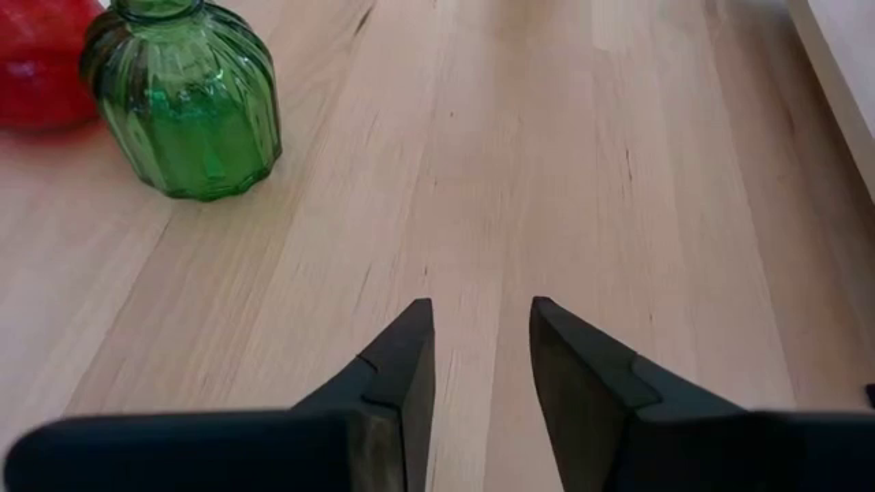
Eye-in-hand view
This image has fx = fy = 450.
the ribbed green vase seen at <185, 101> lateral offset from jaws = 9.7 centimeters to the left
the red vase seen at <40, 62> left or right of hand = left
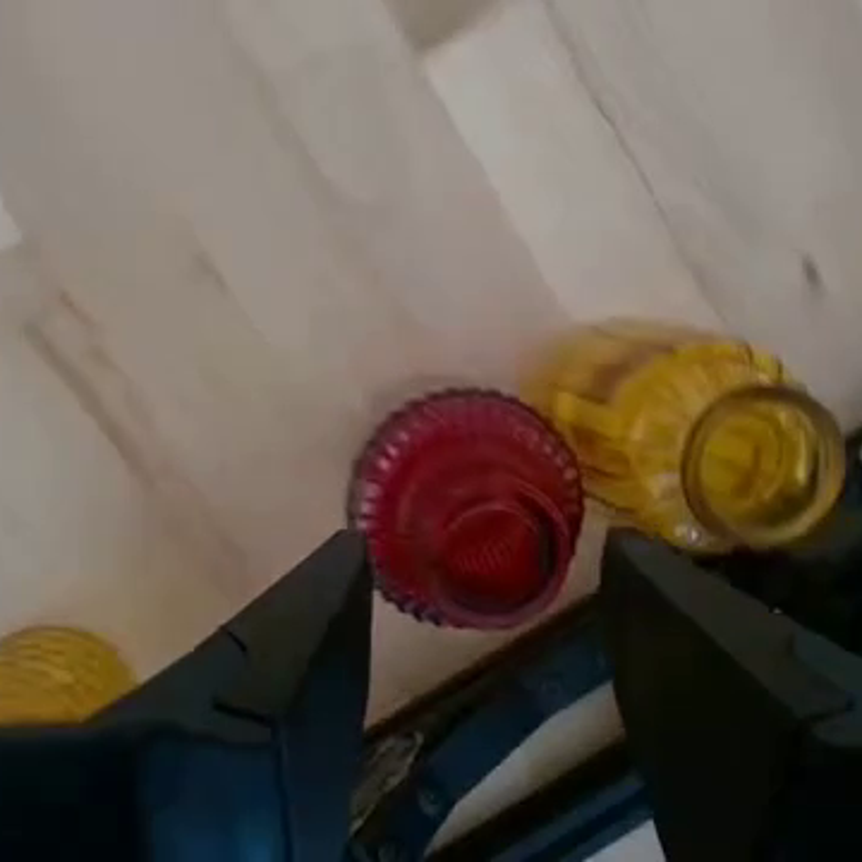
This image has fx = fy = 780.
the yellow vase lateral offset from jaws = 5.1 centimeters to the right
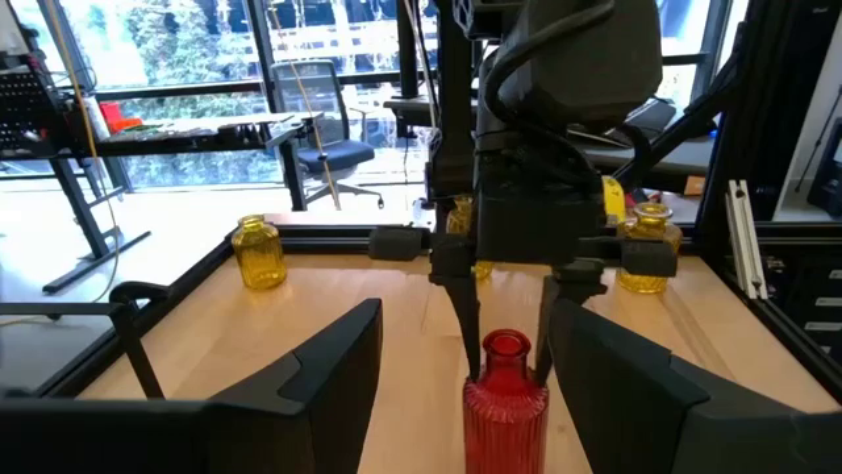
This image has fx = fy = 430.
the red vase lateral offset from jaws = 4.2 centimeters to the right
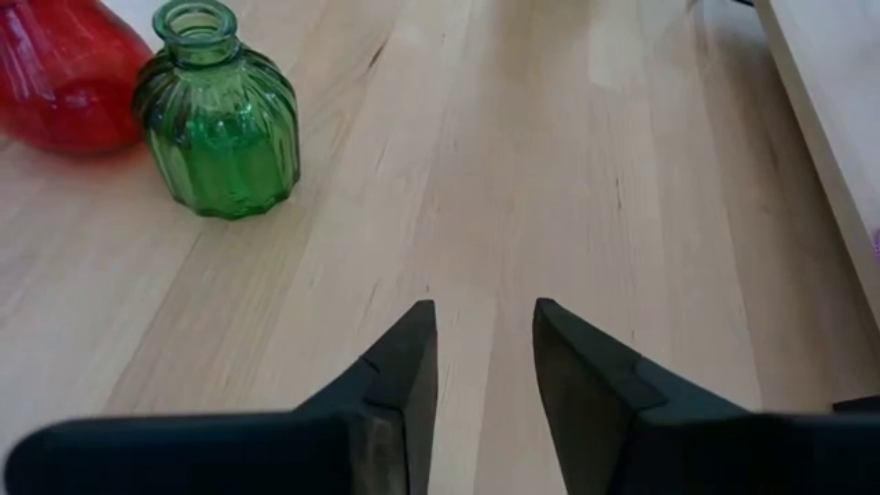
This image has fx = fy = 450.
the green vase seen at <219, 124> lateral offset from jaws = 9.6 centimeters to the left
